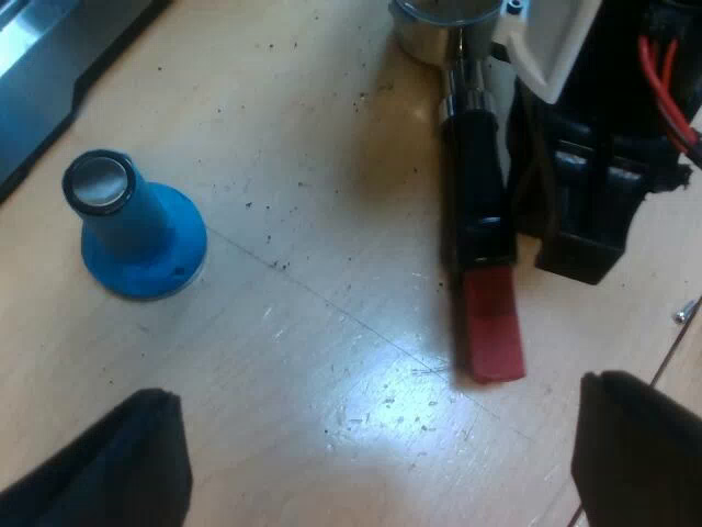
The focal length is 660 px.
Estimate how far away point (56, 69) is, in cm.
26.8
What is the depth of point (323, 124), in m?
0.312
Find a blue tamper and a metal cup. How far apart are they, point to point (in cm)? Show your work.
Blue tamper: at (138, 232), depth ≈ 24.4 cm
Metal cup: at (434, 29), depth ≈ 29.4 cm
Gap in the image plane ≈ 14.7 cm
Depth gap = 29.4 - 24.4 = 5.0 cm
Distance = √(gap in the image plane² + depth gap²) = √(14.7² + 5.0²) = 15.5 cm
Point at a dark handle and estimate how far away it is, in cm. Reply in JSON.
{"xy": [478, 166], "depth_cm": 28.4}
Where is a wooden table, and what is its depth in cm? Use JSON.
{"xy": [329, 328], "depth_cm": 28.8}
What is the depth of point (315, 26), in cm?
32.4
